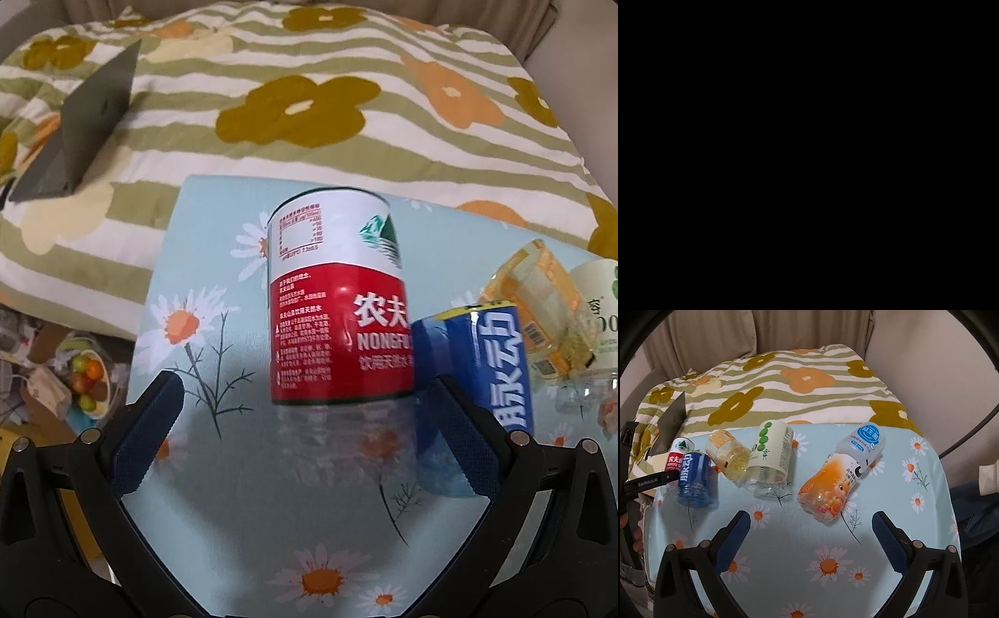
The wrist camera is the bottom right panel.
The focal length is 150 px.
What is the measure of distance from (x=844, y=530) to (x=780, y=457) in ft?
0.476

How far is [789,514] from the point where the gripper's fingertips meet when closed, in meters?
0.097

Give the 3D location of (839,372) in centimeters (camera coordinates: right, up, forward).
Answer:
(17.9, 59.1, 71.1)

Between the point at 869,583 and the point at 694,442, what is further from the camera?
the point at 694,442

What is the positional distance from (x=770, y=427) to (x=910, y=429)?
0.445m

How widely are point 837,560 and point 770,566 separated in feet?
0.330

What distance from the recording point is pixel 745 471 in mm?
197

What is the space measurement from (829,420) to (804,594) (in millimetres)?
449

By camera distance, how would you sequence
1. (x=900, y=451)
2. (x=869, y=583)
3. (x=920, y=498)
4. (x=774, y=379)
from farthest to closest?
(x=774, y=379), (x=900, y=451), (x=920, y=498), (x=869, y=583)

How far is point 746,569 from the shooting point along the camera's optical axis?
6.82 inches

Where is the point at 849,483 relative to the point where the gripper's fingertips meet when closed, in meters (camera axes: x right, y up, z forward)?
(0.051, 0.021, 0.059)

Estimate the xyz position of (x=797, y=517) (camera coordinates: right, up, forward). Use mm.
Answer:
(-20, -71, 213)

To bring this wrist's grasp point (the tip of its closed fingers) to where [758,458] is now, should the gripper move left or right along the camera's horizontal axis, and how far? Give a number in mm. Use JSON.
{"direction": "left", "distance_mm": 70}

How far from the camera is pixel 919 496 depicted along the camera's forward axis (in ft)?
0.746

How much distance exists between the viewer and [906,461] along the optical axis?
0.260 metres

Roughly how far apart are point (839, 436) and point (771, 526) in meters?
0.209

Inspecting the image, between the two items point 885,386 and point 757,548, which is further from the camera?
point 885,386

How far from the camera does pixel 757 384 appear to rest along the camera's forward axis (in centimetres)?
61.4

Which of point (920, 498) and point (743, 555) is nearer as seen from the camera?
point (743, 555)

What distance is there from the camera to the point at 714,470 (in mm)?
244

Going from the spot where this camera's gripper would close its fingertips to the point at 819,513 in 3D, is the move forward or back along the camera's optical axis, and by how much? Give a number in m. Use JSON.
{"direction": "forward", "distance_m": 0.045}

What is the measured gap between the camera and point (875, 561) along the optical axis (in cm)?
18.1

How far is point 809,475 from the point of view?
24.3 cm

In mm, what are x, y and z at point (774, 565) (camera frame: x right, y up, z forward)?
(-52, -140, 180)

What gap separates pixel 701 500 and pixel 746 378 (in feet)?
2.790

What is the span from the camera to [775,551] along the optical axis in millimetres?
190

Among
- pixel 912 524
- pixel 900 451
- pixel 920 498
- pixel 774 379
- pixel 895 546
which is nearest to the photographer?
pixel 895 546
